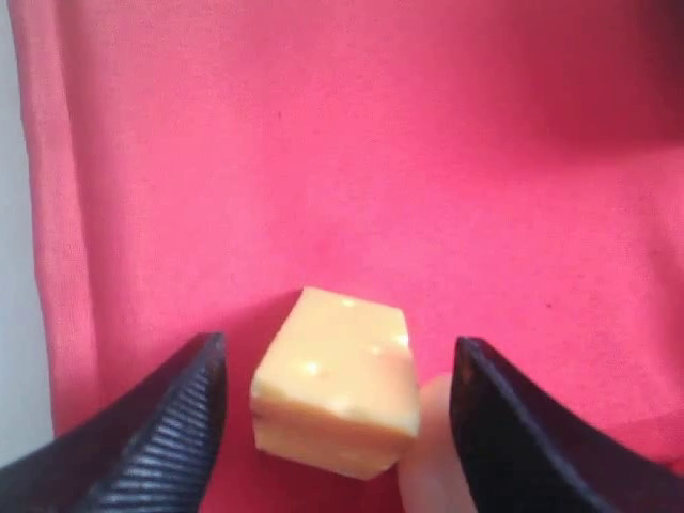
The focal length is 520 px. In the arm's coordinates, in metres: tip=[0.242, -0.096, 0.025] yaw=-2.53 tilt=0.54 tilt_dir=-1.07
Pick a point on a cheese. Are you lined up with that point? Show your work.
Cheese: at (337, 397)
Spot straight below the gripper: (347, 372)
Error right in the image ~ -0.004 m
Error up in the image ~ -0.004 m
Image right, in the arm's axes = (cos(yaw), sin(yaw)) = (cos(-2.53), sin(-2.53)) = (-0.819, -0.574)
Image up, in the arm's axes = (-sin(yaw), cos(yaw)) = (0.574, -0.819)
Move = error right * image right + error up * image up = -0.004 * (-0.819, -0.574) + (-0.004) * (0.574, -0.819) = (0.001, 0.006) m
Goal = tip + move = (0.242, -0.096) + (0.001, 0.006) = (0.243, -0.090) m
Length of the move = sqrt(0.001**2 + 0.006**2) = 0.006 m
Lined up (within 0.02 m)? 0.006 < 0.02, so yes
